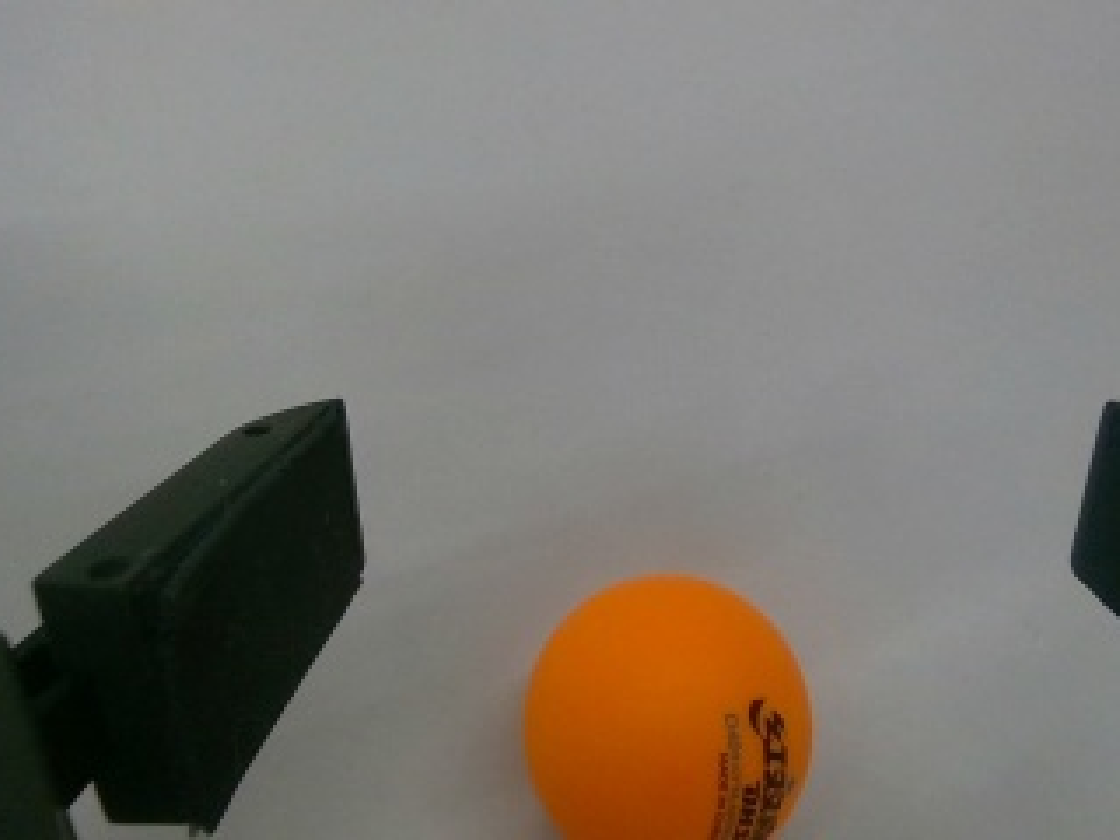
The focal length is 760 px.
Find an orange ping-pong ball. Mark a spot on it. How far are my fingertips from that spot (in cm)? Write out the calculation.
Where the fingertips would meet: pixel (705, 434), depth ≈ 11.2 cm
Orange ping-pong ball: pixel (670, 712), depth ≈ 9.1 cm
Ahead = object depth - fingertip depth = 9.1 - 11.2 = -2.1 cm
Right of the fingertips ≈ -0.6 cm
Down from the fingertips ≈ 3.3 cm
Straight-line distance = √(ahead² + right² + down²) = √((-2.1)² + (-0.6)² + 3.3²) = 4.0 cm
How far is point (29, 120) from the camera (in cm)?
16.8
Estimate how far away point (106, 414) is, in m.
0.138
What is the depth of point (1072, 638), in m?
0.145
